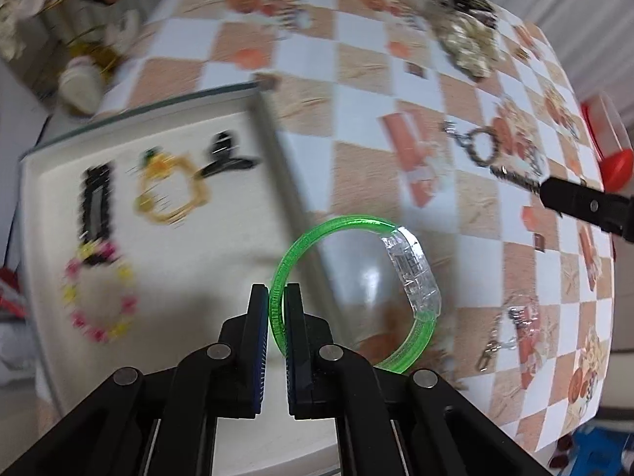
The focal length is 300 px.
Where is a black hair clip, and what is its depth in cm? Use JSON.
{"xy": [223, 147], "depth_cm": 21.4}
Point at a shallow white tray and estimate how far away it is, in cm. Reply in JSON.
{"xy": [199, 266], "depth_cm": 20.5}
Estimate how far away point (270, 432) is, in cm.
18.0
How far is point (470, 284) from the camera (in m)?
0.23
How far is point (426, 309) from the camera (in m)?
0.13
